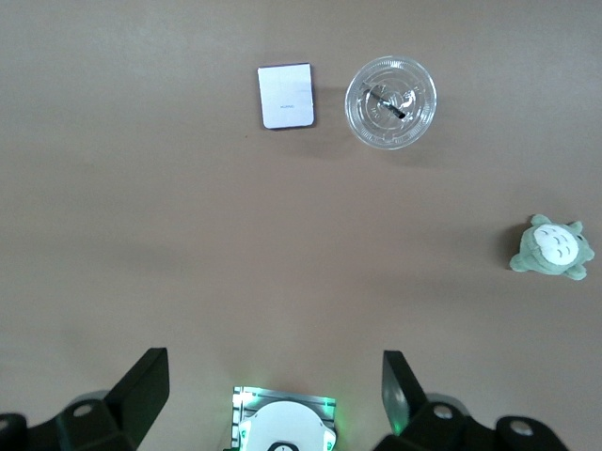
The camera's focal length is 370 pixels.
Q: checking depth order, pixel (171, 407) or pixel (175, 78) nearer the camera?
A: Pixel (175, 78).
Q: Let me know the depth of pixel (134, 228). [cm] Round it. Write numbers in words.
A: Sixty-one centimetres.
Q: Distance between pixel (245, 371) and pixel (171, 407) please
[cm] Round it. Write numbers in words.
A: Eighteen centimetres.
